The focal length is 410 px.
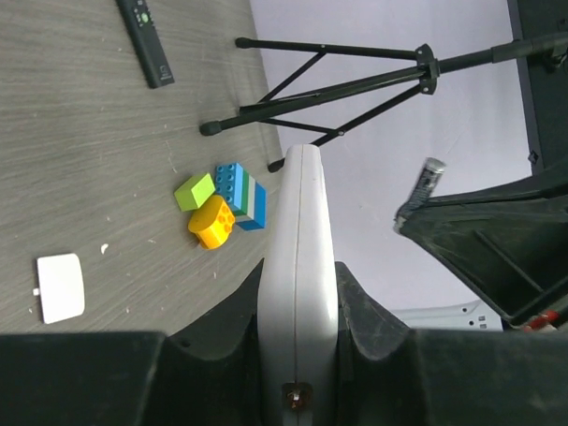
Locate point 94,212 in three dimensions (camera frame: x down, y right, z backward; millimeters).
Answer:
(-1, -165, -363)

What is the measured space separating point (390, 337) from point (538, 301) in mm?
169

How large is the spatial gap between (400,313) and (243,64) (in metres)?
0.610

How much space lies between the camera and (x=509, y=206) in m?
0.194

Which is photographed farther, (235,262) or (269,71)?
(269,71)

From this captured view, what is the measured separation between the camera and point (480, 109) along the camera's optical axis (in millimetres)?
740

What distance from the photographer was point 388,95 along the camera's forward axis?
0.764 metres

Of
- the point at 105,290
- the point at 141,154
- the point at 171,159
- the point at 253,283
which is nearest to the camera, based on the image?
the point at 253,283

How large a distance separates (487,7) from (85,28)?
65.9cm

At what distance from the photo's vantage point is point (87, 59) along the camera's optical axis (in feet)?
1.244

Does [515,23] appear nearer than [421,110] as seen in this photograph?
Yes

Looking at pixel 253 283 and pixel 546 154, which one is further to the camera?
pixel 546 154

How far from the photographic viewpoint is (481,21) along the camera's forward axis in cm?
70.5

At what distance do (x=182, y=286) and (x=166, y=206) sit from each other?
0.300ft

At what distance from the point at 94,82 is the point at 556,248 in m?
0.390

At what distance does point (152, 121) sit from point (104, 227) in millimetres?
142

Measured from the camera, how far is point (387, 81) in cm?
55.3

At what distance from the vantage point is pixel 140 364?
3.8 cm

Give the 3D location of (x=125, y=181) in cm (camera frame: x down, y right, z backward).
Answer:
(-3.1, -15.4, -40.3)

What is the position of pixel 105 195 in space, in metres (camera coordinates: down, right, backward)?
(-0.016, -0.163, -0.377)

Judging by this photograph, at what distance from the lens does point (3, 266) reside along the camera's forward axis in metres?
0.284

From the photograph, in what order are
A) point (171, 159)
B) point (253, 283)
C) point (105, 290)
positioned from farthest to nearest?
1. point (171, 159)
2. point (105, 290)
3. point (253, 283)

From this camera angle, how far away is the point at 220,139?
59.5 centimetres
